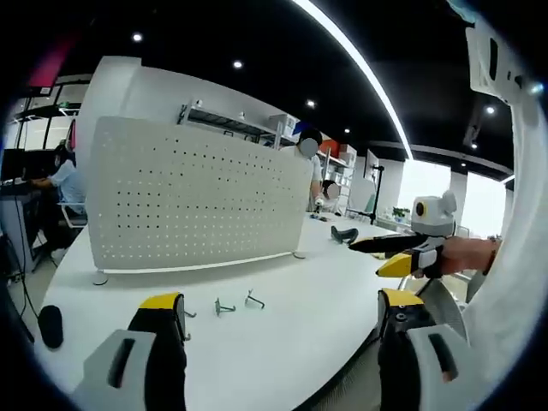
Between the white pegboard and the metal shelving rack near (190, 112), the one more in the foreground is the white pegboard.
